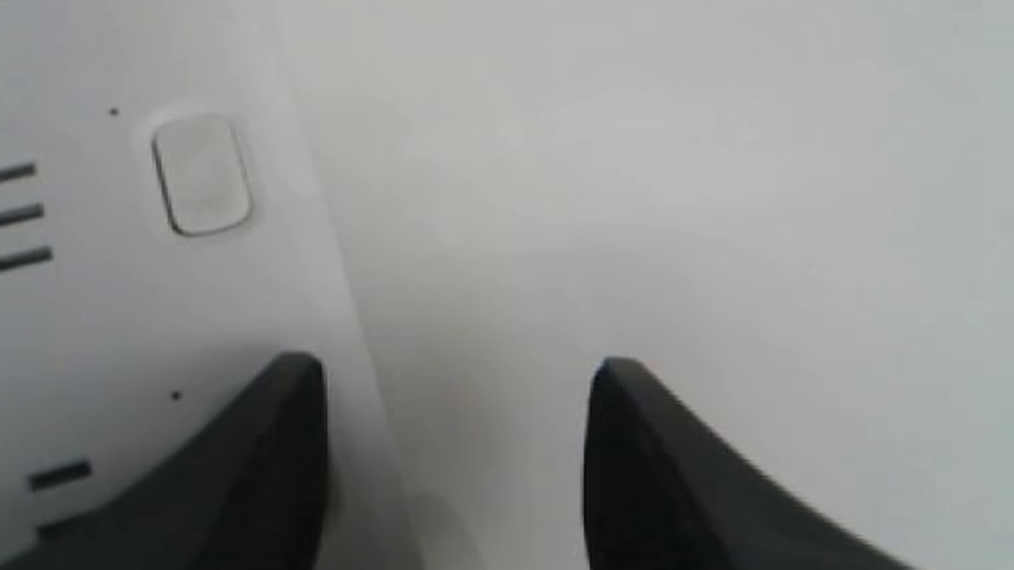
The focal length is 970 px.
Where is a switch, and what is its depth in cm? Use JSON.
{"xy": [198, 150], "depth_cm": 13.9}
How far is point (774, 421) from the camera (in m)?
0.161
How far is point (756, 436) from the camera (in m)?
0.160
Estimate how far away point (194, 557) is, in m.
0.071
